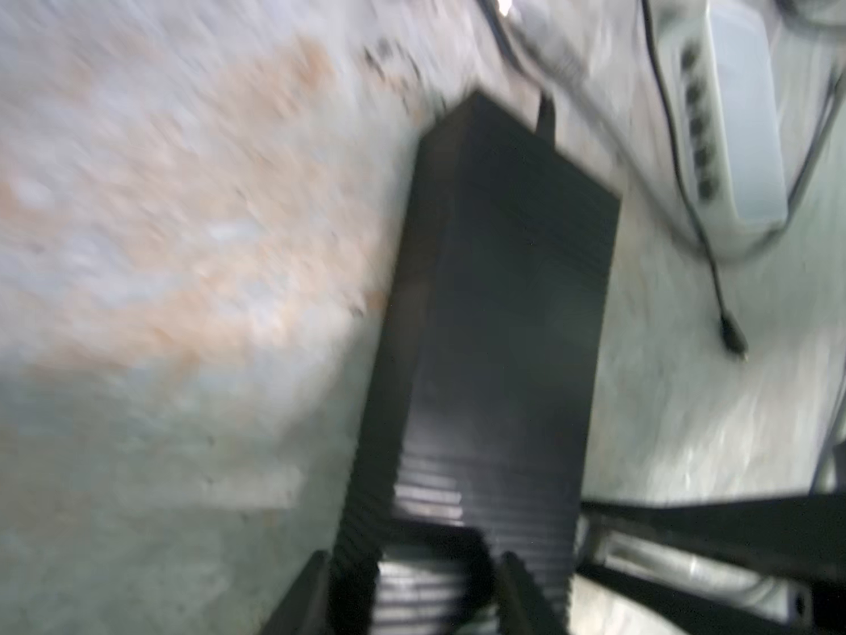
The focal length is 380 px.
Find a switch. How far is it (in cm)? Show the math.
Location: (510, 296)
Endpoints: (370, 379), (590, 413)
Size in the image = √((590 - 370)² + (413 - 379)²) = 223 px
Real size ≈ 6.7 cm
Distance = focal length × real size / size in the image = 380 × 6.7 / 223 = 11.4 cm
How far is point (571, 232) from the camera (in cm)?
11.7
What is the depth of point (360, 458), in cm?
10.2
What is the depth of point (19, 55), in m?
0.08
